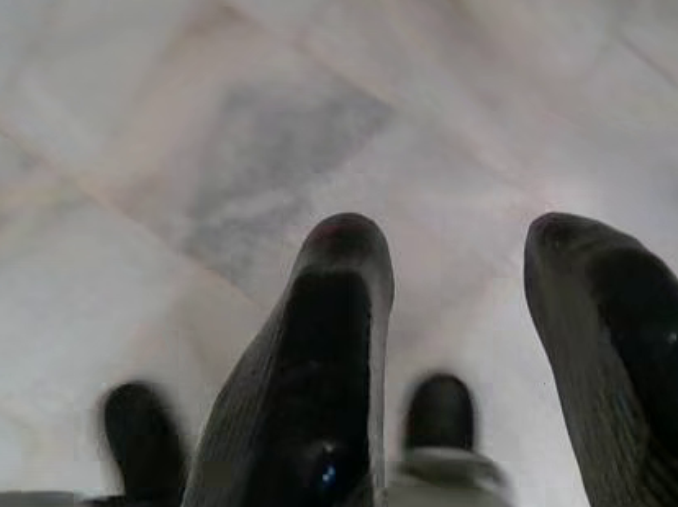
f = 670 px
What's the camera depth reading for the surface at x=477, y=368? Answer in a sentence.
The distance between the camera and the surface at x=477, y=368 comes out to 64.5 centimetres.
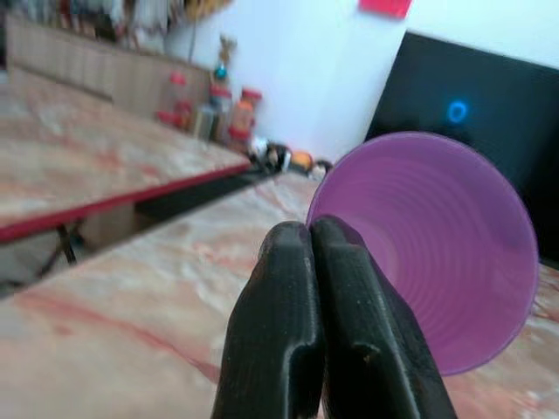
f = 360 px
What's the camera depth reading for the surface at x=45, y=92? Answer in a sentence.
The distance between the camera and the surface at x=45, y=92 comes out to 98.2 centimetres.
